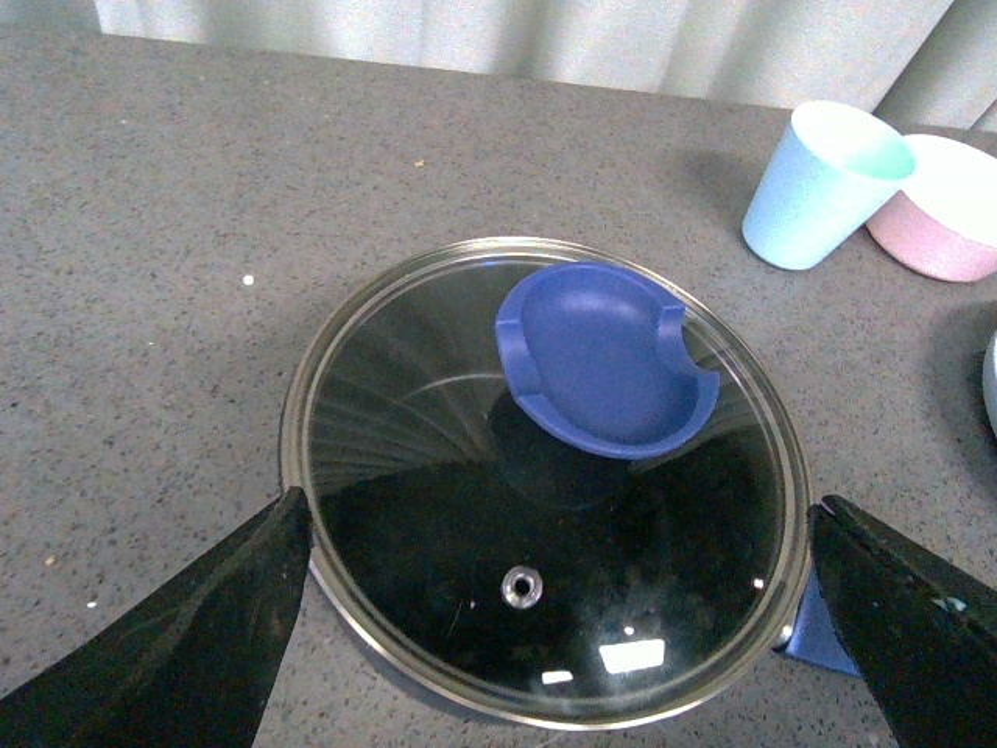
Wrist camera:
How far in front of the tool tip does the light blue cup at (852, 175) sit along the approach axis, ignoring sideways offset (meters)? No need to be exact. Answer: 0.27
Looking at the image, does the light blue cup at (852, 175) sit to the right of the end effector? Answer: Yes
